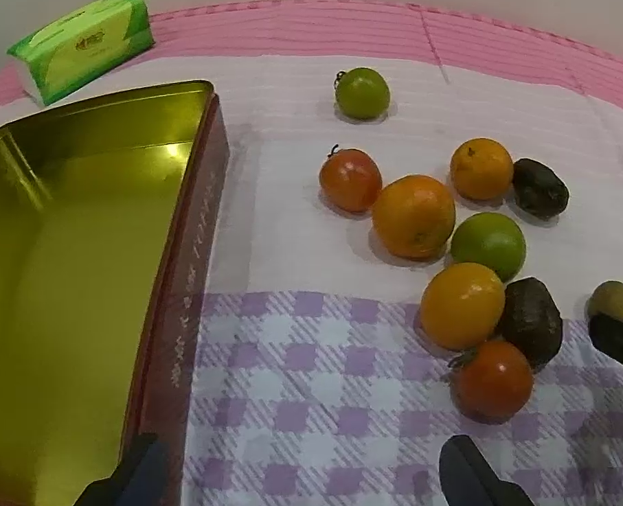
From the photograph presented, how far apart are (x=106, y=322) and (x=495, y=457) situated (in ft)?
0.614

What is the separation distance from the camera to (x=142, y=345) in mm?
129

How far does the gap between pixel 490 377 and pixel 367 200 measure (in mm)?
109

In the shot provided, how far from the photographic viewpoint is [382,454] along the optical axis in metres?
0.147

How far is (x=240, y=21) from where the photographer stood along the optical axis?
400 millimetres

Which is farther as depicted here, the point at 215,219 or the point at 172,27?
the point at 172,27

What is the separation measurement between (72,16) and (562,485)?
52.2 cm

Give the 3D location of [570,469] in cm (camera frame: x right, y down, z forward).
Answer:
(11.1, 8.6, 13.6)

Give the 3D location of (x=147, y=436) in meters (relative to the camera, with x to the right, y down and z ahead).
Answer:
(-0.042, 0.045, 0.094)

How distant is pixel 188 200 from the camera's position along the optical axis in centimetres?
17.6

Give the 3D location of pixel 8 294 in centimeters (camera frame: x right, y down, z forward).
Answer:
(-17.7, 1.7, 20.1)

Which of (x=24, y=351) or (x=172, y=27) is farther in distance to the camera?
(x=172, y=27)

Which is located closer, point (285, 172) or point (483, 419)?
point (483, 419)

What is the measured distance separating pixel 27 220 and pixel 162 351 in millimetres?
177

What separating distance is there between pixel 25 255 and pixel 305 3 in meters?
0.387

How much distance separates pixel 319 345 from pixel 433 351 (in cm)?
5.0

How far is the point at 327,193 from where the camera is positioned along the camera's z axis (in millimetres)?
220

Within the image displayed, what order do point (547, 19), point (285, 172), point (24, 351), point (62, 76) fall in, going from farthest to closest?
point (547, 19)
point (62, 76)
point (285, 172)
point (24, 351)

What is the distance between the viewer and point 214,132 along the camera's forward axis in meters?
0.217

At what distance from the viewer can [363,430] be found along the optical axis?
153mm

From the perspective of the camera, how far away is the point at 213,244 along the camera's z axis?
21.6cm

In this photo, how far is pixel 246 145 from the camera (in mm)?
264

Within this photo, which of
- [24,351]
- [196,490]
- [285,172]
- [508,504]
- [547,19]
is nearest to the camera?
[508,504]
